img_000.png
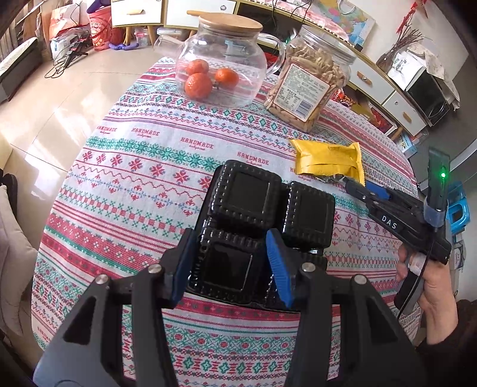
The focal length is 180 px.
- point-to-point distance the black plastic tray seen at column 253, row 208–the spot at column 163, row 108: 195 mm
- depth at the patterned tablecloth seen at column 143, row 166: 187 mm
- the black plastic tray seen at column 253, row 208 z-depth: 124 mm
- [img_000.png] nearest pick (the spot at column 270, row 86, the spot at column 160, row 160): The spot at column 160, row 160
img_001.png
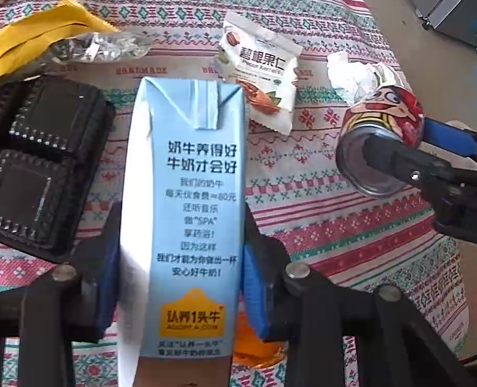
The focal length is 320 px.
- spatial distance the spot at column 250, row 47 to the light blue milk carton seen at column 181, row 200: 196 mm
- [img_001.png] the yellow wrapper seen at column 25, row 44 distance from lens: 144 mm
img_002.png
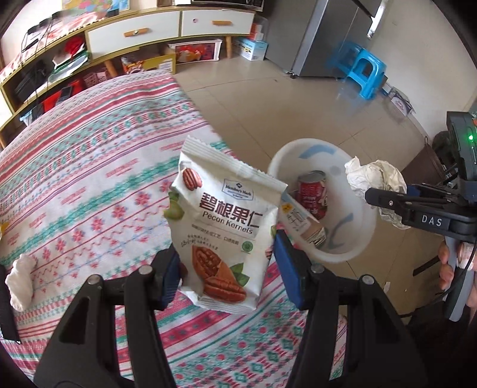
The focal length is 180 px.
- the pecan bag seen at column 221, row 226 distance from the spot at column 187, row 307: 82 mm
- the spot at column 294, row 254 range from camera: 88 mm
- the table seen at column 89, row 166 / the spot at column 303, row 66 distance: 1238 mm
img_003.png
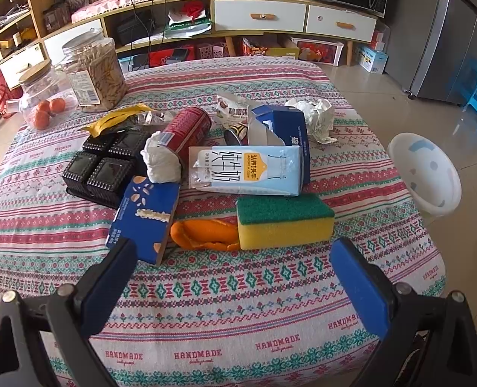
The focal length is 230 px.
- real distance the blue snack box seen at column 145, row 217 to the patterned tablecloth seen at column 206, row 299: 101 mm
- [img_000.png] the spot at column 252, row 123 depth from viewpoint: 245 mm
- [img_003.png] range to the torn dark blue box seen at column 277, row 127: 253 mm
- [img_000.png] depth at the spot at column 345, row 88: 835 mm
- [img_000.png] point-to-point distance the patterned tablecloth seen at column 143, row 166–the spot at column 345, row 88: 1180 mm
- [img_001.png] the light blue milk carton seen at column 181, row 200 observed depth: 94 mm
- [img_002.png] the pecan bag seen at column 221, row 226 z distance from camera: 109 mm
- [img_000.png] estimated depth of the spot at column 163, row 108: 227 mm
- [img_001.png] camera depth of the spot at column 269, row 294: 81 mm
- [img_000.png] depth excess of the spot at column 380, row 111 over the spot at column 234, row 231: 739 mm
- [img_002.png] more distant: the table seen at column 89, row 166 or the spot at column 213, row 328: The table seen at column 89, row 166
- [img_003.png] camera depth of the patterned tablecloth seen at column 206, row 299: 201 mm
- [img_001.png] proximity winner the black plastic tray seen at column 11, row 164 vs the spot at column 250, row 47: The black plastic tray seen at column 11, row 164
